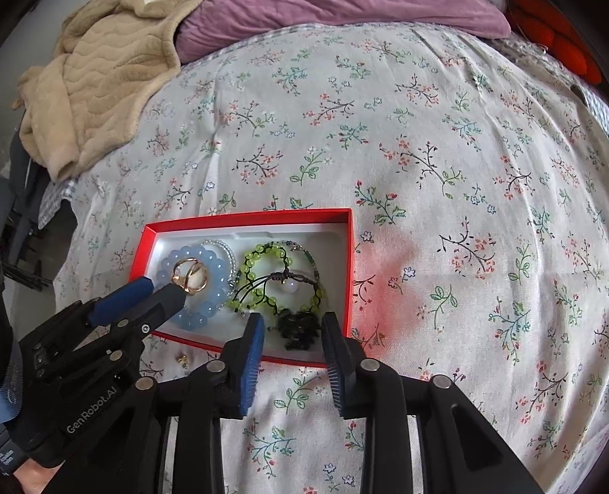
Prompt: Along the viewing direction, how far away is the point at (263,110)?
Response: Roughly 0.301 meters from the viewpoint.

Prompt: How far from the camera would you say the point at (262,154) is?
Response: 0.278 meters, roughly.

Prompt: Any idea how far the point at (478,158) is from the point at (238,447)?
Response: Somewhere around 0.390 meters.

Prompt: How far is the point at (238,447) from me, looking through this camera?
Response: Its depth is about 0.163 meters.

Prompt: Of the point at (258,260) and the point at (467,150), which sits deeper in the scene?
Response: Farther: the point at (467,150)

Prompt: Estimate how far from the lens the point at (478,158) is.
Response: About 0.210 meters from the camera.

